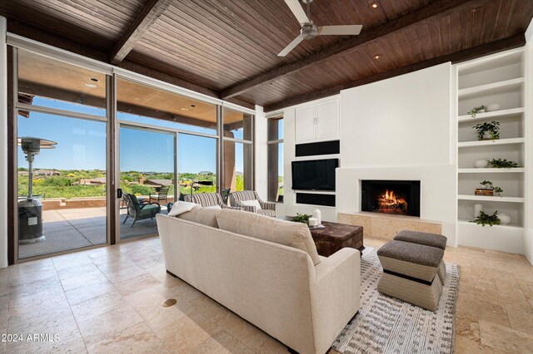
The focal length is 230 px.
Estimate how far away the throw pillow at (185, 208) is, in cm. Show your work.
Opposite edges: (167, 215), (197, 203)
True span ≈ 35.6 cm
Span in pixels = sqrt((197 - 167)^2 + (215 - 203)^2) = 32 px
Depth = focal length * true span / span in pixels = 230 * 35.6 / 32 = 255.9 cm
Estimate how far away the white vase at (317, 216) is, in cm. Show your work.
Opposite edges: (317, 208), (318, 225)
True span ≈ 26.7 cm
Span in pixels = sqrt((318 - 317)^2 + (225 - 208)^2) = 17 px
Depth = focal length * true span / span in pixels = 230 * 26.7 / 17 = 361.2 cm
